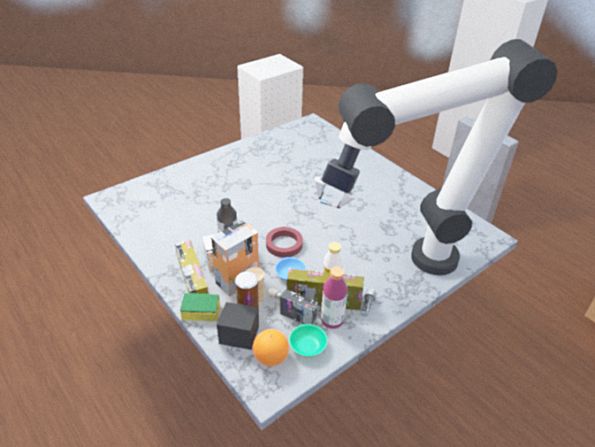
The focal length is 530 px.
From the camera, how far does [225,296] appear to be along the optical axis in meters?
1.394

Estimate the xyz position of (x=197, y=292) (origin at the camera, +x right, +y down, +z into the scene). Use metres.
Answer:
(-0.255, 0.176, 1.365)

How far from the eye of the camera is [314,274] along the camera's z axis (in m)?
1.337

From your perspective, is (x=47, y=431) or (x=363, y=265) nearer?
(x=363, y=265)

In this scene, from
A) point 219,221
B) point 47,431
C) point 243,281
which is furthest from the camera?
point 47,431

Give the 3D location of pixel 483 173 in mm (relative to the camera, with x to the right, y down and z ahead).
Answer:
(459, -122, 1290)

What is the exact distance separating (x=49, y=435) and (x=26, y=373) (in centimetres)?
28.8

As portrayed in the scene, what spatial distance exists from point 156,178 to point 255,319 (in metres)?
0.754

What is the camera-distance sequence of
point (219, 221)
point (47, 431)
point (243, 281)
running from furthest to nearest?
point (47, 431), point (219, 221), point (243, 281)

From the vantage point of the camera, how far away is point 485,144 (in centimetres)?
123.6

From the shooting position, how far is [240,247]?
1.319m

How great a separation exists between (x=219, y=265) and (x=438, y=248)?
58.9 cm

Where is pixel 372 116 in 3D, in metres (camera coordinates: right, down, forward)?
(0.164, -0.233, 1.143)

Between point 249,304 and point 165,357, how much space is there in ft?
2.972

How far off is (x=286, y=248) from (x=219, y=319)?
341 mm

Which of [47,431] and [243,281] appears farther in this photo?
[47,431]

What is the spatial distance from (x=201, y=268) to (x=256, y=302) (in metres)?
0.211

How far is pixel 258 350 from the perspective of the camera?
1.195m

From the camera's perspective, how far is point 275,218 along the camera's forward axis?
5.386 feet

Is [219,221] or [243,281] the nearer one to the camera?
[243,281]

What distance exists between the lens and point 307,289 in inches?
52.71

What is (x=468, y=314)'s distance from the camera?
2223 millimetres

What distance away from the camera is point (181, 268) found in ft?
4.682
